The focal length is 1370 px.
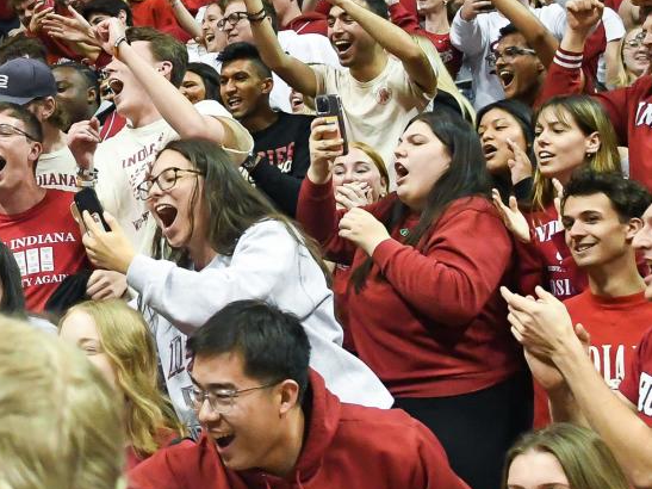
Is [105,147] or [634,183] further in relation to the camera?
[105,147]

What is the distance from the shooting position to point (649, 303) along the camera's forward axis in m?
4.16

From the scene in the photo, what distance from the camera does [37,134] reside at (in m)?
5.15

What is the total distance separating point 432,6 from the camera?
8225 millimetres

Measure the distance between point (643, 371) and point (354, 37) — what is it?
308cm

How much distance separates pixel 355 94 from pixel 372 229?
233cm

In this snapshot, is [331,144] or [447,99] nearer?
[331,144]

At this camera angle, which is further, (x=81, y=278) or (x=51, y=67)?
(x=51, y=67)

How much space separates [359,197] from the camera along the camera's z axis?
499 cm

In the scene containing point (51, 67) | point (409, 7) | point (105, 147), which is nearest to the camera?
point (105, 147)

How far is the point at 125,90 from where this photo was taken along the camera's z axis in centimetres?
549

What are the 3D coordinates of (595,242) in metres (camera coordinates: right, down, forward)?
(0.81, -0.01, 4.18)

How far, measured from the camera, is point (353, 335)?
4.35 meters

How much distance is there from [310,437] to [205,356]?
0.31 m

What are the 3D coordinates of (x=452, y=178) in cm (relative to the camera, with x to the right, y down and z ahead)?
(40, -21, 437)

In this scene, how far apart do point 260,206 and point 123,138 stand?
1.53 m

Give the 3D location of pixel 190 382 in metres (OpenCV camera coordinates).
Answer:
(-0.40, 0.40, 4.00)

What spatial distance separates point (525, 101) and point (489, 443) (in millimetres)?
3313

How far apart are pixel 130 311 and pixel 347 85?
2.67 meters

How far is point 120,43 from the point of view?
4936mm

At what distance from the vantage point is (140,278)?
3771 millimetres

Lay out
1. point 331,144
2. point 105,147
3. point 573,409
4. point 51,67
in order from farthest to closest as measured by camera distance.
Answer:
point 51,67 → point 105,147 → point 331,144 → point 573,409

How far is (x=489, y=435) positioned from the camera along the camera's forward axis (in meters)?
4.00
